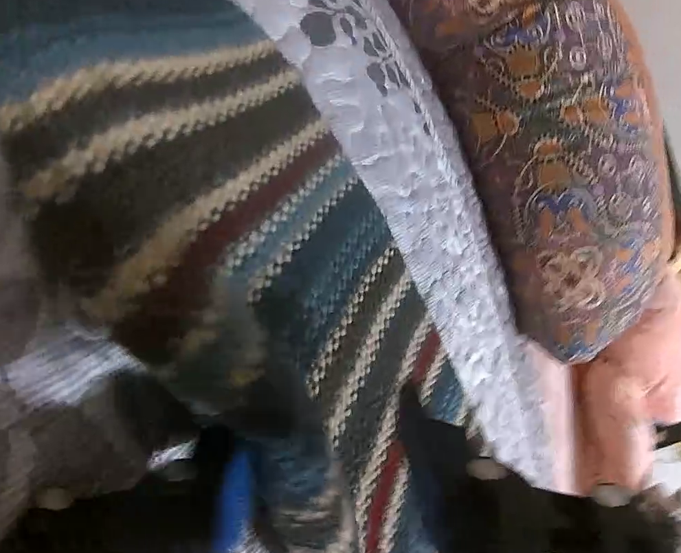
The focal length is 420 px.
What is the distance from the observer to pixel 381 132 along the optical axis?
23.7 cm

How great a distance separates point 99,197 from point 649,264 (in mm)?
474

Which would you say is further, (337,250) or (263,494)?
(337,250)

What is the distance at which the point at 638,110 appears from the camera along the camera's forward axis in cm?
31.6

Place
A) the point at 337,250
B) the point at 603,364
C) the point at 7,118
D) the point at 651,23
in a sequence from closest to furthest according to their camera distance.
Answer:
the point at 7,118
the point at 337,250
the point at 603,364
the point at 651,23

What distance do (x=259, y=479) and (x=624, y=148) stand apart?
0.40 meters

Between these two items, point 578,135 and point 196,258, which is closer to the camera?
point 196,258

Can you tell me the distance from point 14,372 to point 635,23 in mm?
1912

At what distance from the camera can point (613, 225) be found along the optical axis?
1.096 feet

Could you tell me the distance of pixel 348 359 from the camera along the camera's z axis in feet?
0.49

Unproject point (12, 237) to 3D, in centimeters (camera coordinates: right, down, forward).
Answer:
(-6.9, -0.8, 6.9)

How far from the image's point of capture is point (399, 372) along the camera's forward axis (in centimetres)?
17.9

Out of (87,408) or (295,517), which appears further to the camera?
(295,517)

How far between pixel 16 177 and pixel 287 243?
0.279 ft

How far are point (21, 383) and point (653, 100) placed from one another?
54.5 cm

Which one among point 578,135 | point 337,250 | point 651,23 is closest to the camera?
point 337,250

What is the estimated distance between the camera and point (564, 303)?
36.7 centimetres

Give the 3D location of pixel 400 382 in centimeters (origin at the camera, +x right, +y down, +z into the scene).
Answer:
(2.6, 4.6, 17.8)

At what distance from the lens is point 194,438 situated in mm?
98

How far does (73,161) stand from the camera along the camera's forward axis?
7.6 cm

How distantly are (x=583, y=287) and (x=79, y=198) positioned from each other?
1.317 ft

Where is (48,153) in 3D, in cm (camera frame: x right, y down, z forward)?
(-6.3, -2.7, 7.2)

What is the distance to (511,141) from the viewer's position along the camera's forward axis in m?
0.35
